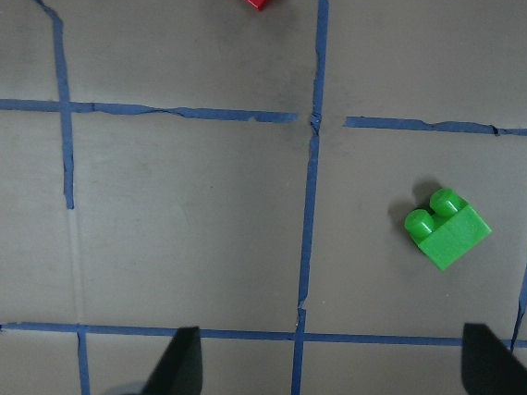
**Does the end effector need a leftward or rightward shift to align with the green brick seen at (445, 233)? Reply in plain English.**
Measured against the claw, the green brick seen at (445, 233) lies right.

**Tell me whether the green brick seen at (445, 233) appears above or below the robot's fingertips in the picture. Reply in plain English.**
The green brick seen at (445, 233) appears above the robot's fingertips in the picture.

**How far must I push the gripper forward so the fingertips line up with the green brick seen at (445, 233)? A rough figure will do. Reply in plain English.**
Measured along the approach axis, the fingertips are short of the green brick seen at (445, 233) by 0.25 metres.

